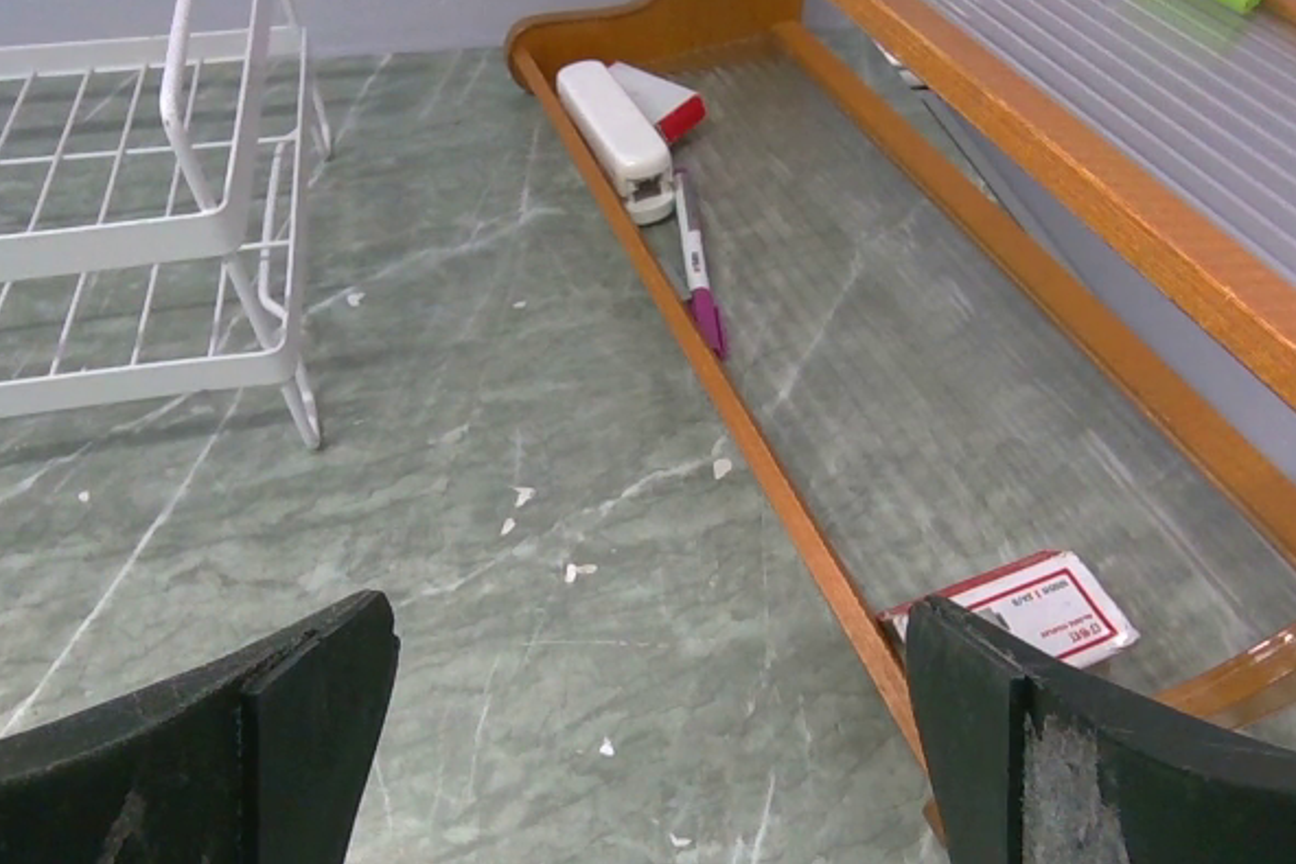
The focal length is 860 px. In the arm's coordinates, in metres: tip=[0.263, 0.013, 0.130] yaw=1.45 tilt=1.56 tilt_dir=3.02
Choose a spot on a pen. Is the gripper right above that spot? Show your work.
Pen: at (706, 316)
Going straight down, the gripper lands at: (663, 841)
Offset right in the image ≈ 0.016 m
Offset up in the image ≈ 0.223 m
Image right, in the arm's axes = (cos(yaw), sin(yaw)) = (cos(1.45), sin(1.45)) = (0.121, 0.993)
Image up, in the arm's axes = (-sin(yaw), cos(yaw)) = (-0.993, 0.121)
Move = offset right · image right + offset up · image up = 0.016 · (0.121, 0.993) + 0.223 · (-0.993, 0.121) = (-0.220, 0.043) m
Goal = tip + move = (0.263, 0.013) + (-0.220, 0.043) = (0.043, 0.056) m
Distance to move = √((-0.220)² + 0.043²) = 0.224 m
Lined up (within 0.02 m)? 0.224 ≥ 0.02, so no
